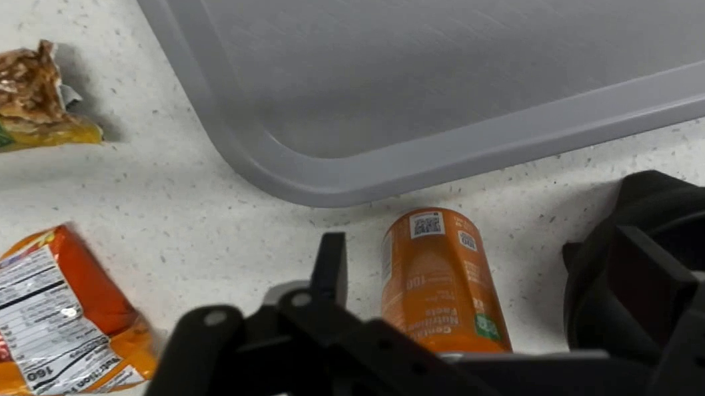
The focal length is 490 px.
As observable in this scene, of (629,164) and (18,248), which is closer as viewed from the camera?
(629,164)

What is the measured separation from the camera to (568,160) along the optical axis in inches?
9.71

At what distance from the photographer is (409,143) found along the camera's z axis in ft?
0.801

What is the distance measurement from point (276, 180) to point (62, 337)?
154 millimetres

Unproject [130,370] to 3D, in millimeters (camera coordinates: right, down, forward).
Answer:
(-126, 98, 288)

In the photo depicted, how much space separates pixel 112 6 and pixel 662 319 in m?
0.243

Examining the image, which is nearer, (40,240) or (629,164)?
(629,164)

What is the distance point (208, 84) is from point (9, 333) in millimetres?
184

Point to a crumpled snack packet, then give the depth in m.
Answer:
[55,319], 0.279 m

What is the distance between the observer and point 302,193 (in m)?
0.247

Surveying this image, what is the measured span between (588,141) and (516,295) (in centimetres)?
11.5

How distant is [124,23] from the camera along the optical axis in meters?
0.227

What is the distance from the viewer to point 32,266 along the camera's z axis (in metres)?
0.276

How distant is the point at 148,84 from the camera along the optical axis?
0.241 metres

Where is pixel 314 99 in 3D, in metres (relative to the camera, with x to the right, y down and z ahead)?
(-0.018, -0.048, 0.237)

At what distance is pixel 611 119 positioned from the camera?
0.218 meters

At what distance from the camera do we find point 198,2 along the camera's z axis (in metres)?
0.216

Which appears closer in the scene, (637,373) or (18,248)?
(637,373)
